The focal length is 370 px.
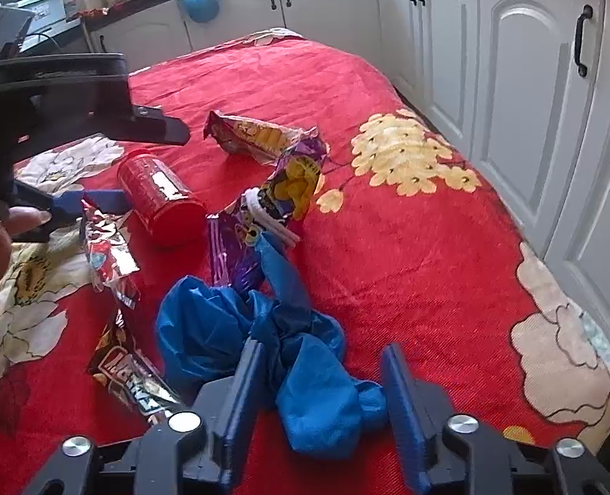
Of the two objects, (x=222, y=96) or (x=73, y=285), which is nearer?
(x=73, y=285)

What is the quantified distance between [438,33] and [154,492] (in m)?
1.224

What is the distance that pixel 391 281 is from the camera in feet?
0.481

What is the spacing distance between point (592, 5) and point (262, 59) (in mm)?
521

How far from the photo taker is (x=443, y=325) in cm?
12.7

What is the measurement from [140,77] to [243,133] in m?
0.431

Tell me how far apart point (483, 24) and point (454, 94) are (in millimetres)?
301

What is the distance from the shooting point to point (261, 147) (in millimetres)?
237

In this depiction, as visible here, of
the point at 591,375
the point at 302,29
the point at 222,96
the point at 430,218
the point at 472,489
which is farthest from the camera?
the point at 302,29

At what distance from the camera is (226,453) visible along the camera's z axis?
7.0 centimetres

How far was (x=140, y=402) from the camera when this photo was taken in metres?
0.113

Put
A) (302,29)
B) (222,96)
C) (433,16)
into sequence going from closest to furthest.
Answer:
(222,96)
(433,16)
(302,29)

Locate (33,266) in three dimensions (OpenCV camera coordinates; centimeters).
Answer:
(-18.7, 1.1, 20.4)

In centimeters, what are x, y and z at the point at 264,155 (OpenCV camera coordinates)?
(-2.7, -6.0, 23.7)

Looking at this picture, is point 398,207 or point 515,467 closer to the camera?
point 515,467

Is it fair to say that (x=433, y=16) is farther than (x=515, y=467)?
Yes

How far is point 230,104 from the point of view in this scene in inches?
12.81

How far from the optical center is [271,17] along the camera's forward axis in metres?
1.354

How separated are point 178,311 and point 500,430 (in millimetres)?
117

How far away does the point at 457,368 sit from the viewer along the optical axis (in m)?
0.114

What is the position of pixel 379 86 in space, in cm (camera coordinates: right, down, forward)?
(6.0, -13.5, 28.4)

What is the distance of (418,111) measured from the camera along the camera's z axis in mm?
1334

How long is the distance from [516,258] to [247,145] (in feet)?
0.589
